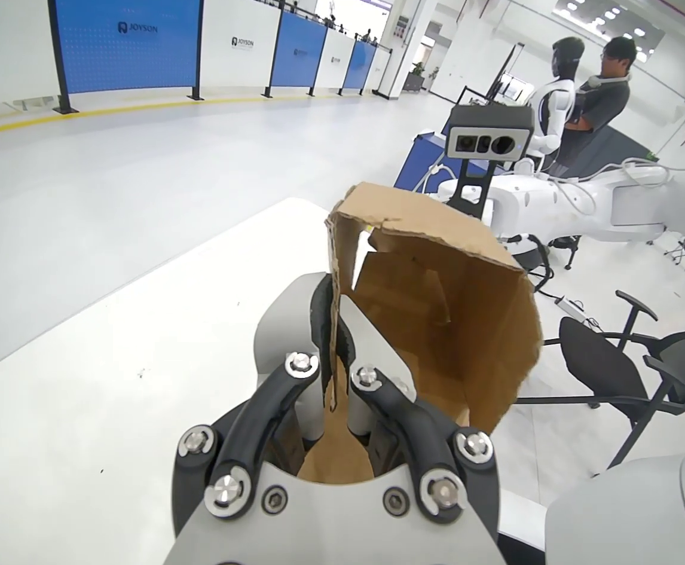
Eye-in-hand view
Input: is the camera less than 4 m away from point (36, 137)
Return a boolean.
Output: True
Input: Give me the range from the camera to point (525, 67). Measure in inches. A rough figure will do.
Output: 221 in
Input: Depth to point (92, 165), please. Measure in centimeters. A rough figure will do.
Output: 175 cm
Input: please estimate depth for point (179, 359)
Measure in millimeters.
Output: 374 mm
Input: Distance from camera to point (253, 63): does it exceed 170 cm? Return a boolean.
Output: True
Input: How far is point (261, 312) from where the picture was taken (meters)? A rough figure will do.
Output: 0.48 m
